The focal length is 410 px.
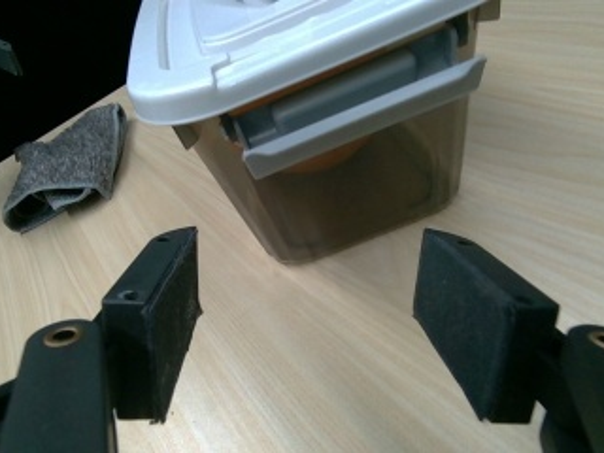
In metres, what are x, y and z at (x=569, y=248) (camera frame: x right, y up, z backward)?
(0.131, -0.011, -0.213)

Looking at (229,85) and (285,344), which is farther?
(285,344)

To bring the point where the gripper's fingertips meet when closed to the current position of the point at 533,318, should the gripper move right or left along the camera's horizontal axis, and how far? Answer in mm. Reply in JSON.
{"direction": "right", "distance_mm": 39}

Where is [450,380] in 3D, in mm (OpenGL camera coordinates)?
(64, -67, -184)

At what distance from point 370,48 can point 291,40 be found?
0.096 feet

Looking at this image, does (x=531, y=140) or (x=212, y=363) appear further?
(x=531, y=140)

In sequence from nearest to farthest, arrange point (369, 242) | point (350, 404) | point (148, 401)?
point (148, 401), point (350, 404), point (369, 242)

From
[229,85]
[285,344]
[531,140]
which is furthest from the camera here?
[531,140]

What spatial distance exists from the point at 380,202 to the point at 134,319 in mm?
179

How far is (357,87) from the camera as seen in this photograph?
0.516ft

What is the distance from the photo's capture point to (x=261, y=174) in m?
0.16

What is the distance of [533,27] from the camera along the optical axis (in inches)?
14.33

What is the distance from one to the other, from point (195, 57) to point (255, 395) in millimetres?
162

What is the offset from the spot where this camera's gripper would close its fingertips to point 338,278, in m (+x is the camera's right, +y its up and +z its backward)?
(0.021, -0.023, -0.125)

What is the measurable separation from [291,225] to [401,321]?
74 millimetres

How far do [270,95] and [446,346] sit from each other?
0.11 m

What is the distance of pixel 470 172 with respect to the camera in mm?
267

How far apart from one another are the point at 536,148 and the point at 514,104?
52mm

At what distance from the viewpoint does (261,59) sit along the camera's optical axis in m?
0.15

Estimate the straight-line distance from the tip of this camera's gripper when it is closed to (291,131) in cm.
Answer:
6.7

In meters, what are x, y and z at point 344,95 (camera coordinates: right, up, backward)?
(0.016, 0.050, -0.158)

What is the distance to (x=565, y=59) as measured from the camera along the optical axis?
12.63 inches

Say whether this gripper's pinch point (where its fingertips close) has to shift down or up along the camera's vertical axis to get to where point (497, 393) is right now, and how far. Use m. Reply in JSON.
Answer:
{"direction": "down", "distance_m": 0.023}

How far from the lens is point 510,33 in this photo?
36.8cm

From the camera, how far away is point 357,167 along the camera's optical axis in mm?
204

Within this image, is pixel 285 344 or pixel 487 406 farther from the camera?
pixel 285 344

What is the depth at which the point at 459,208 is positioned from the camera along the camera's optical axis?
24.9 cm
